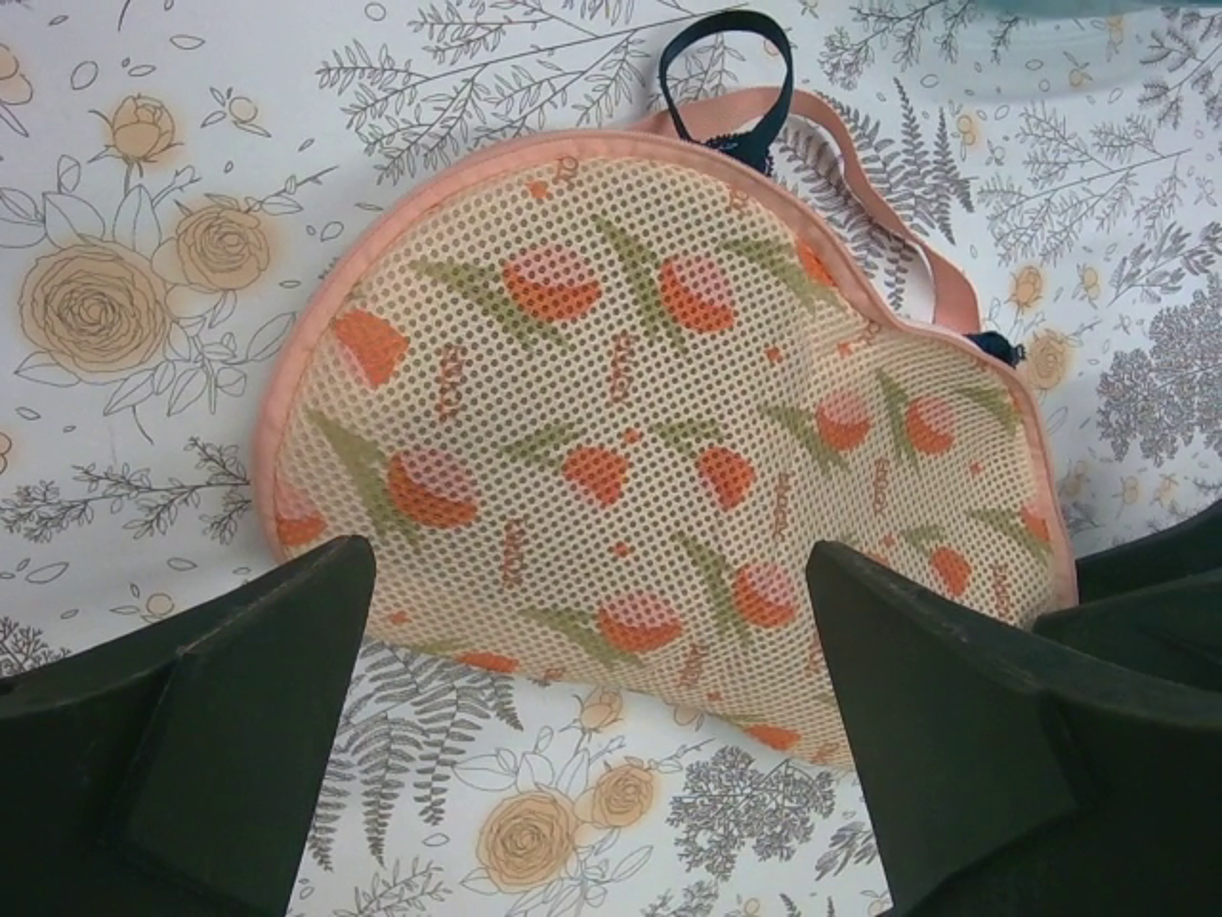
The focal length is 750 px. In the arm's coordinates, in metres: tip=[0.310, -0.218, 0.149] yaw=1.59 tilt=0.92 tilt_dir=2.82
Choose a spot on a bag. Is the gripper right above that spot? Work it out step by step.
Bag: pixel (600, 377)
Spot straight below the gripper: (484, 517)
Error right in the picture: about 0.033 m
Error up in the picture: about 0.041 m
Picture right, in the arm's axes = (cos(yaw), sin(yaw)) = (cos(1.59), sin(1.59)) = (-0.019, 1.000)
Picture up, in the arm's axes = (-sin(yaw), cos(yaw)) = (-1.000, -0.019)
Move = error right * picture right + error up * picture up = 0.033 * (-0.019, 1.000) + 0.041 * (-1.000, -0.019) = (-0.042, 0.032) m
New position = tip + move = (0.310, -0.218) + (-0.042, 0.032) = (0.268, -0.186) m
Length of the move = sqrt((-0.042)^2 + 0.032^2) = 0.053 m
Lined up (within 0.02 m)? 0.053 >= 0.02, so no
